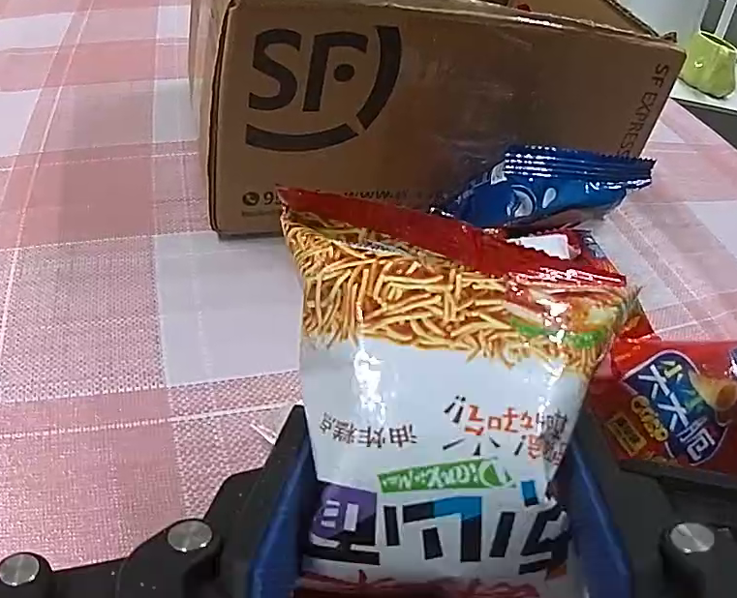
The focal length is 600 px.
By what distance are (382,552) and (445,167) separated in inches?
9.02

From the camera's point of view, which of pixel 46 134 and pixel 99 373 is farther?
pixel 46 134

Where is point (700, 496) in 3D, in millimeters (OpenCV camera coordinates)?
(63, 40, 98)

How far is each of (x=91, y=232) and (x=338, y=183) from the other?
0.129 m

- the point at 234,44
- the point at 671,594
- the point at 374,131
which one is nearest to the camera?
the point at 671,594

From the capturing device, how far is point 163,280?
0.865ft

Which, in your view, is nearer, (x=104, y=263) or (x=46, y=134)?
(x=104, y=263)

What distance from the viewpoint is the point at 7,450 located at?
0.187m

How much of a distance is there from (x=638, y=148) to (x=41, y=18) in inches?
21.51

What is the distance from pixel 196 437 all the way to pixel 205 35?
0.196 m

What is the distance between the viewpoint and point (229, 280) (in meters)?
0.271

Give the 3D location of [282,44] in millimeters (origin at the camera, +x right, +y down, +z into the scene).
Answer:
(-36, -101, 222)

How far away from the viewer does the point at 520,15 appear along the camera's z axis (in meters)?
0.237

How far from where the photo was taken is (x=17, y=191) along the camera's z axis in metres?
0.292

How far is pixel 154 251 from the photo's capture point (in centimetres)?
27.7

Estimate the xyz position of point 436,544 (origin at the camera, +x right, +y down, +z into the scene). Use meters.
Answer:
(0.010, 0.040, 0.092)

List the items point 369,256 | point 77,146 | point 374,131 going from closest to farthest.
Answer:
point 369,256 → point 374,131 → point 77,146

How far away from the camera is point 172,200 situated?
30.6 cm

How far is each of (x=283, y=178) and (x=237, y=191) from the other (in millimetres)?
22

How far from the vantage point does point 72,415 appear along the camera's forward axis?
20.5 centimetres

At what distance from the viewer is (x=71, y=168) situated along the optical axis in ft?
1.030

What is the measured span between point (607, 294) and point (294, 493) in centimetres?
7.0

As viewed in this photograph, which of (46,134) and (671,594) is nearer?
(671,594)
